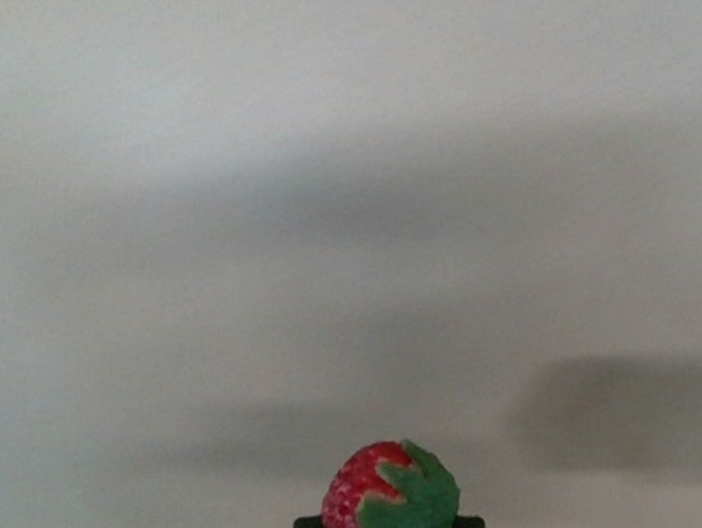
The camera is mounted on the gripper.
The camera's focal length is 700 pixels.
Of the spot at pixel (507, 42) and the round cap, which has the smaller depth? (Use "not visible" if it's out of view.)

not visible

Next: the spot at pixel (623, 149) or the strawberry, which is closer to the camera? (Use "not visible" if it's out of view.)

strawberry

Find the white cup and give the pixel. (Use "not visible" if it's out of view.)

not visible

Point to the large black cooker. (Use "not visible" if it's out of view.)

not visible

